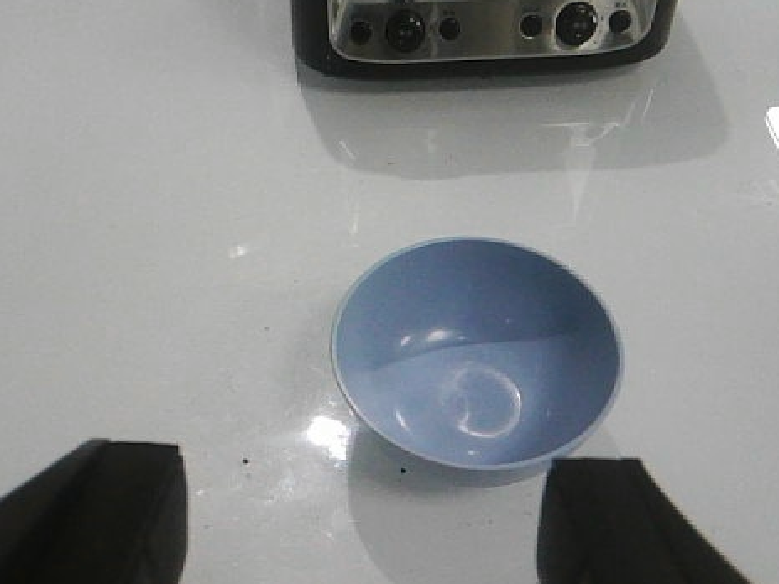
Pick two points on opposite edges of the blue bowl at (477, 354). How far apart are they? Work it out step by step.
Physical size ≈ 13.3 cm
Opposite edges: (331, 354), (620, 354)
Size in the image = 620 - 331 = 289 px
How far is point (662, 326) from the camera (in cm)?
45.3
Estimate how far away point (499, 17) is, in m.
0.549
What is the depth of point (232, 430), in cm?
41.8
